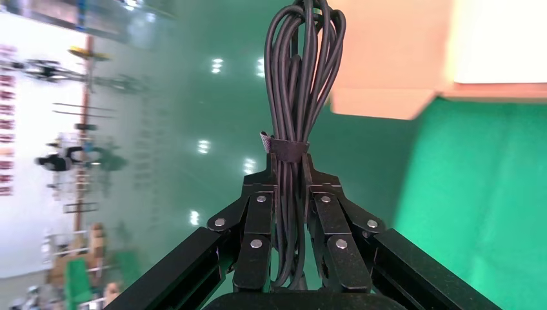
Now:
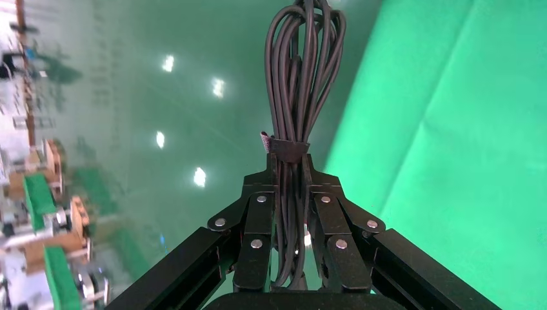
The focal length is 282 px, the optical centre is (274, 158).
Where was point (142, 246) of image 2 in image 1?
out of view
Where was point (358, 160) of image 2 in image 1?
hidden
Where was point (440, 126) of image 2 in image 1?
[499, 263]
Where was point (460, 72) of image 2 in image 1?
[508, 211]
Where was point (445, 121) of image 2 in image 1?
[503, 257]
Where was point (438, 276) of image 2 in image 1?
on the gripper
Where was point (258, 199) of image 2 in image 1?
on the gripper
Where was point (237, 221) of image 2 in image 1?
on the gripper
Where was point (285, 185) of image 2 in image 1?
moved
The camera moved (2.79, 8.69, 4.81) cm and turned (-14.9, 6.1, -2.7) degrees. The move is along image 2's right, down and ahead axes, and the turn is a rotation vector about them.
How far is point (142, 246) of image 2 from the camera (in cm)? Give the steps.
Match in image 1: out of view, so can't triangulate
Depth by eye ≈ 114.0 cm
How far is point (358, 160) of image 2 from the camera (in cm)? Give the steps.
Match in image 1: hidden, so can't triangulate
Depth by eye ≈ 44.0 cm
